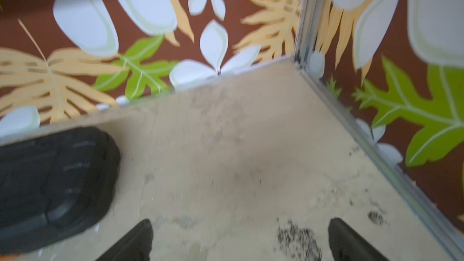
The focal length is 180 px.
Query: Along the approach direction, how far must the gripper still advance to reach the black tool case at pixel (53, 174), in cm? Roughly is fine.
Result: 12
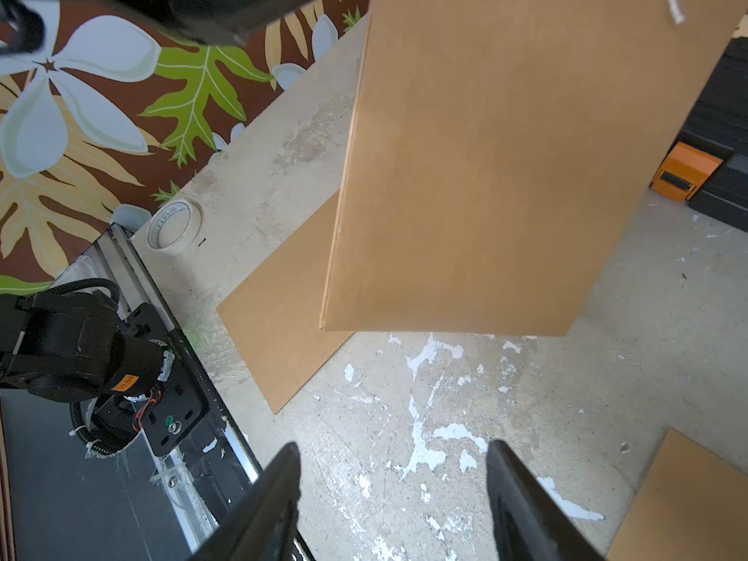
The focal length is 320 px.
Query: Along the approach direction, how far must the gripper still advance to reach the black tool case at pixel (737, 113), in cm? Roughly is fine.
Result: 25
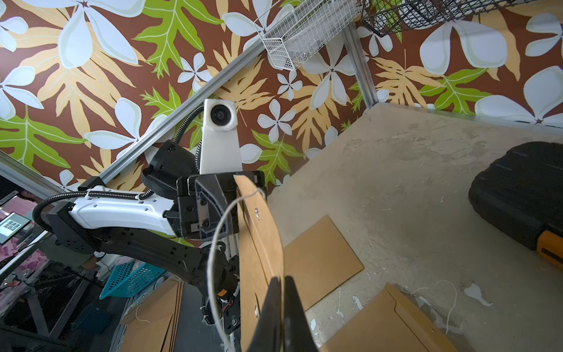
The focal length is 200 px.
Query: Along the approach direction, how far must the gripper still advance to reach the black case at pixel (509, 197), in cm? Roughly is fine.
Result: 20
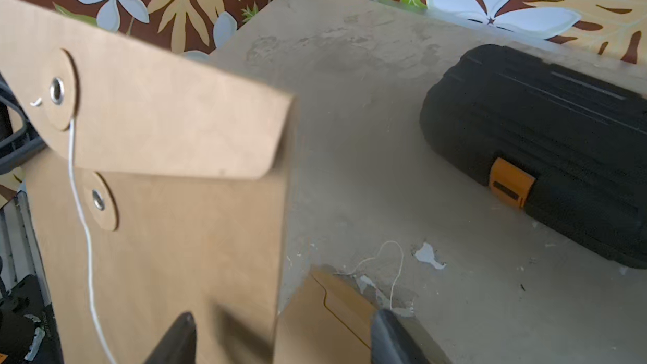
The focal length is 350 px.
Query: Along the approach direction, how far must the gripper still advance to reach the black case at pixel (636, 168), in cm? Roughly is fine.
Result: 20
